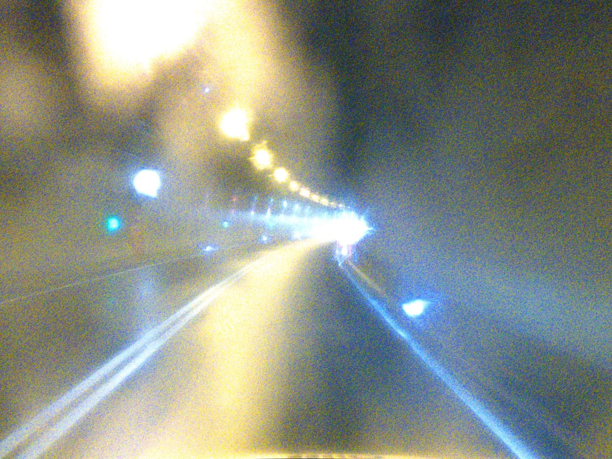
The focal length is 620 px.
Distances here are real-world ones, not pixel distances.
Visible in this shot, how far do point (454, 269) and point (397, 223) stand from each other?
8.75 metres

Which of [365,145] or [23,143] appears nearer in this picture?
[23,143]

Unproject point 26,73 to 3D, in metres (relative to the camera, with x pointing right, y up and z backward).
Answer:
(-6.44, 3.43, -14.19)

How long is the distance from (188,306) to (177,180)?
22.1 metres

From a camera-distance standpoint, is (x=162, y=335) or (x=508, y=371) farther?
(x=162, y=335)

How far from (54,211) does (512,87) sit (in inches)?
536

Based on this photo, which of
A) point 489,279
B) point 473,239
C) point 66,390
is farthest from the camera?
point 473,239

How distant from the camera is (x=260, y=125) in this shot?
75.9ft

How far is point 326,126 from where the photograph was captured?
75.6 feet

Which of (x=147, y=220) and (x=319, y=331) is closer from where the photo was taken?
(x=319, y=331)

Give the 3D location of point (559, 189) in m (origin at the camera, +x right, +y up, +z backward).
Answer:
(3.25, 0.49, -7.95)

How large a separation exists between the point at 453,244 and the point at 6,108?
35.1 ft

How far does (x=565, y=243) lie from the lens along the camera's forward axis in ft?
25.3

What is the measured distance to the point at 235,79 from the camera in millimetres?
15898

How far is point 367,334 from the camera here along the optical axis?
8989 millimetres

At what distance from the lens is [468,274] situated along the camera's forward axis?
1158cm

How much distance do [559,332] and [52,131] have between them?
1445 cm

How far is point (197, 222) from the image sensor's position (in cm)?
3972

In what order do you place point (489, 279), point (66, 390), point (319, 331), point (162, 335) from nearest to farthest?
point (66, 390) < point (162, 335) < point (319, 331) < point (489, 279)

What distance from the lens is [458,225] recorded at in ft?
42.0

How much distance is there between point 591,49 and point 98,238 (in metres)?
17.6

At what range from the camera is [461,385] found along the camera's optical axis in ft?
20.4

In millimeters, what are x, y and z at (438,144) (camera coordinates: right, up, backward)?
(3033, 1852, -14152)
